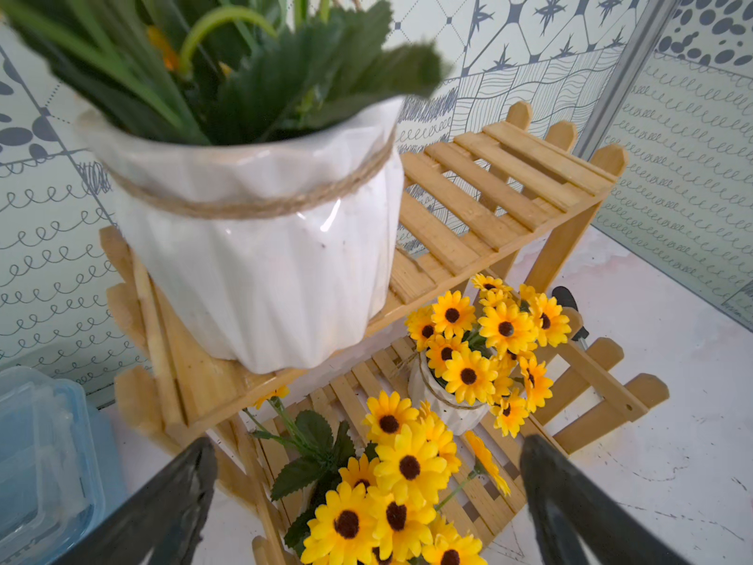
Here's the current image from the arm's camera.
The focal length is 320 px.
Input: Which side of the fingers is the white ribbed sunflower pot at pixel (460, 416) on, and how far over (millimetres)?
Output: 89 millimeters right
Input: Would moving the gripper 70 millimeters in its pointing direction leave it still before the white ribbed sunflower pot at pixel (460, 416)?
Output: yep
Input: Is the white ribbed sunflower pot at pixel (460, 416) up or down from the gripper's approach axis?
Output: down
